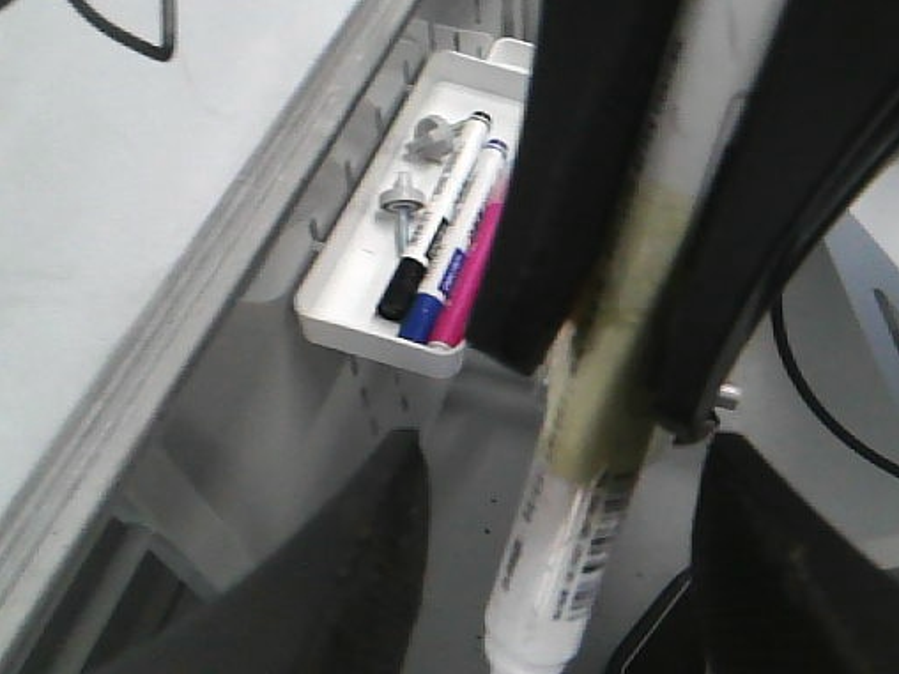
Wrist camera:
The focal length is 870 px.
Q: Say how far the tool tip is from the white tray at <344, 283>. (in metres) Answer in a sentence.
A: Measured at the fingertips, my distance to the white tray at <344, 283> is 0.349 m.
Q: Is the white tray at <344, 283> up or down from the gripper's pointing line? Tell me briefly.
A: The gripper should go down.
